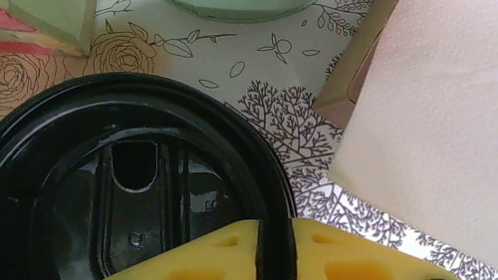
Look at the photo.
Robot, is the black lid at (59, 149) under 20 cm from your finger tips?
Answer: Yep
